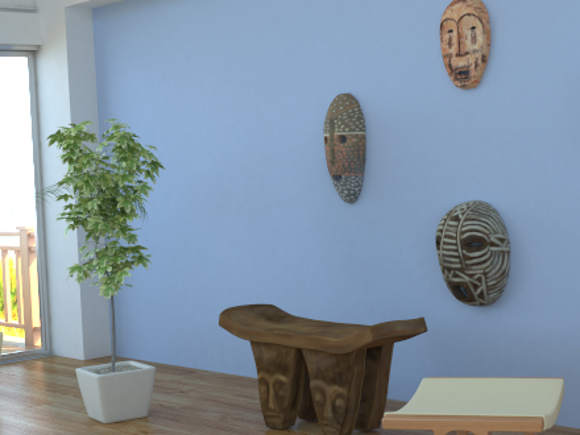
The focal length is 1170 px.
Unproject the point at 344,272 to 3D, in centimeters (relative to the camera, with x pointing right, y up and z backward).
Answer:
(27, -27, -579)

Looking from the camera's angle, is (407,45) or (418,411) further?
(407,45)

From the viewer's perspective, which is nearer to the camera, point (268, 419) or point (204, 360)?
point (268, 419)

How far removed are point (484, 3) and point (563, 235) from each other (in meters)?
1.06

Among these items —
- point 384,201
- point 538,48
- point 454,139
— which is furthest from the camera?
point 384,201

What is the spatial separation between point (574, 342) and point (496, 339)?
0.40 metres

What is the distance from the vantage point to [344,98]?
5.64m

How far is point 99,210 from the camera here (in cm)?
537

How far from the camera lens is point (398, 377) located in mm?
5566

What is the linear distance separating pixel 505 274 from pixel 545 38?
1.01 m

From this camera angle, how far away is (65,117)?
24.0 ft

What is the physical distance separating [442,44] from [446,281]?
1.05m

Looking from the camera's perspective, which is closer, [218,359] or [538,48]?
[538,48]

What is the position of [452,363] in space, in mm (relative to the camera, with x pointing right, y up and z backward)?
(735, -656, -5304)

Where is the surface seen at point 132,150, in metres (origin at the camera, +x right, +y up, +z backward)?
(-0.75, 0.32, -5.56)

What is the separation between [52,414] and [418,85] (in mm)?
2363

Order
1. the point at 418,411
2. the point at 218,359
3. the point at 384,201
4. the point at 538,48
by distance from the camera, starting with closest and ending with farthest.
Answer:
the point at 418,411 < the point at 538,48 < the point at 384,201 < the point at 218,359

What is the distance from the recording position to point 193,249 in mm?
6725

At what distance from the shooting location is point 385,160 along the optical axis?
5526 mm

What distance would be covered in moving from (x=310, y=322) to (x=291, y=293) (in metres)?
0.87

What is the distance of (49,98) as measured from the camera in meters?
7.44

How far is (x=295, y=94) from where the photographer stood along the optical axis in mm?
5967

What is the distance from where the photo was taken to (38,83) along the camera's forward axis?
7.52m
